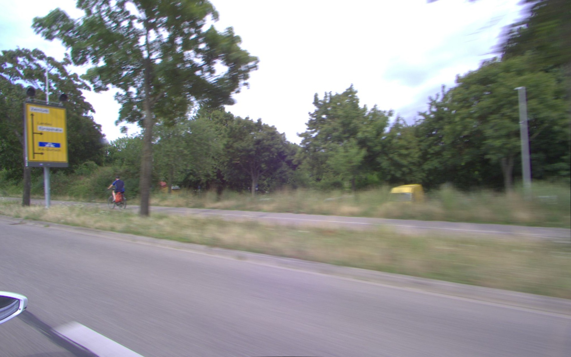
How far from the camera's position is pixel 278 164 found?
111ft

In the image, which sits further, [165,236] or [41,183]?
[41,183]

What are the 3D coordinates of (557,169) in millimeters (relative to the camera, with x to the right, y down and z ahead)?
(18392, -971, 19791)

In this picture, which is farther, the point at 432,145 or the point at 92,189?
the point at 432,145

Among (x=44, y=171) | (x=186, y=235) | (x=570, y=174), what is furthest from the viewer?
(x=44, y=171)

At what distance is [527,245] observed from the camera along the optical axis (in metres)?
5.25

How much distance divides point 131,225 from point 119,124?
6.73m

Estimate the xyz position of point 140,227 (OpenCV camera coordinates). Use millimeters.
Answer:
(-4480, 1277, 9014)

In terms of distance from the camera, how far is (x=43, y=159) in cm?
1454

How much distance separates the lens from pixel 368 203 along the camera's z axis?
12484 mm

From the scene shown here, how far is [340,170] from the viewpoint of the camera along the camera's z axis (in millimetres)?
16480

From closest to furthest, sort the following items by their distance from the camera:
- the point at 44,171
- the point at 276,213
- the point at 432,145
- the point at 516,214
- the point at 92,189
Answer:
1. the point at 516,214
2. the point at 276,213
3. the point at 92,189
4. the point at 432,145
5. the point at 44,171

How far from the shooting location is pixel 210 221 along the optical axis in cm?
1009

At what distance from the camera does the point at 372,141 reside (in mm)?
23766

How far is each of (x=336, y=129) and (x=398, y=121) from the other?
6154 mm

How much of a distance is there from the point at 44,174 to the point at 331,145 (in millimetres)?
32121

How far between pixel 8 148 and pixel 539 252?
38.8 meters

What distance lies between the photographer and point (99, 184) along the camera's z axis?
2437 cm

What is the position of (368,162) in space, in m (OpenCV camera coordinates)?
(7.96, -2.01, 28.02)

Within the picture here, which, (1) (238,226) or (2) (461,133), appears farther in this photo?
(2) (461,133)

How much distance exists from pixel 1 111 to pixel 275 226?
17.0 m

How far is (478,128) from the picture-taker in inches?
797

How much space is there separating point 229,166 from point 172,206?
18.4m
